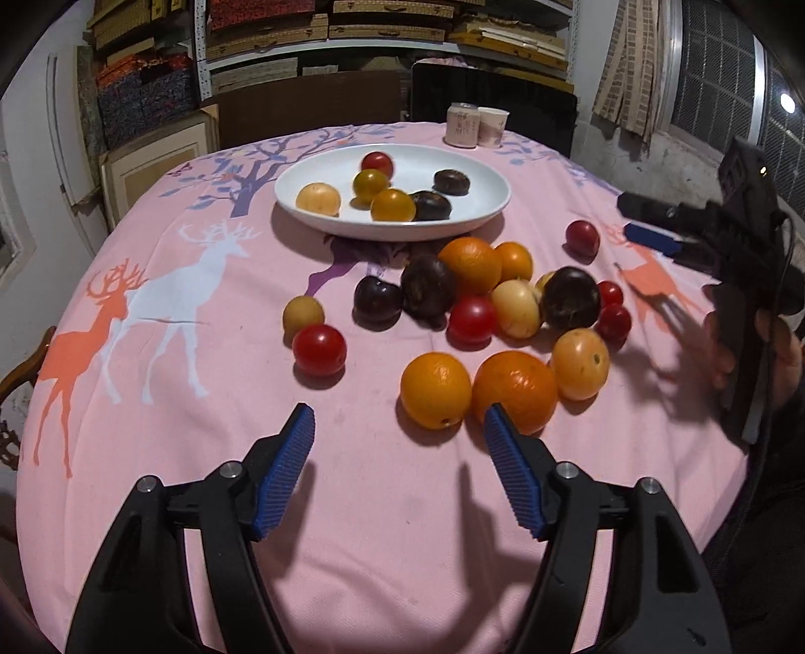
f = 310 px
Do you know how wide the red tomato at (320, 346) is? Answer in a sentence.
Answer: Side to side, the width of the red tomato at (320, 346) is about 29 mm.
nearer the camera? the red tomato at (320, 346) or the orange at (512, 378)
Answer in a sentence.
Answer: Depth-wise, of the red tomato at (320, 346) and the orange at (512, 378), the nearer is the orange.
